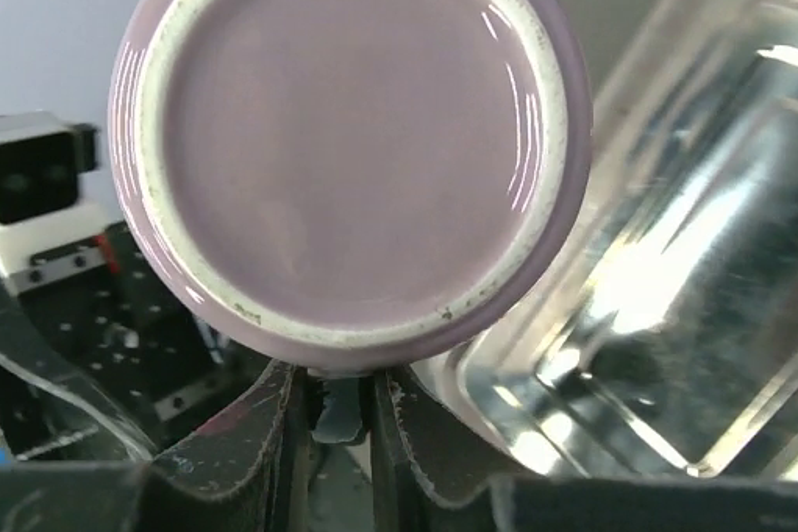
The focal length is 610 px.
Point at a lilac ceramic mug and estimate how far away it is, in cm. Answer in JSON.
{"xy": [352, 113], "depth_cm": 9.6}
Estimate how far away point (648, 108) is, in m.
0.353
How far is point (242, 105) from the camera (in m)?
0.095
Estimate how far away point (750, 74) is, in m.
0.315
